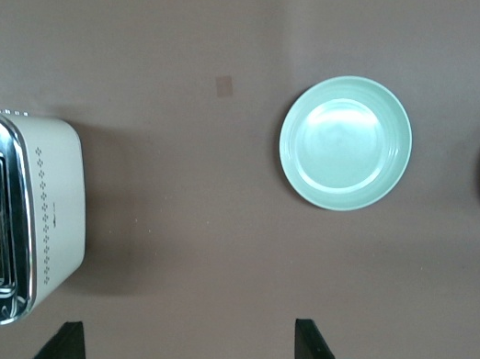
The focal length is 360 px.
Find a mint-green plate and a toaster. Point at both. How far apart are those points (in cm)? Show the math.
Mint-green plate: pixel (345, 141), depth ~ 54.6 cm
Toaster: pixel (2, 183), depth ~ 38.1 cm
Gap across the image ~ 43.5 cm
Depth gap = 54.6 - 38.1 = 16.5 cm
Total distance = sqrt(gap across the image**2 + depth gap**2) = sqrt(43.5**2 + 16.5**2) = 46.5 cm
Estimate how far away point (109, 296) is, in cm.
59.4
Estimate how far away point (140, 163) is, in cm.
56.0
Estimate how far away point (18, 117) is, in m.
0.409
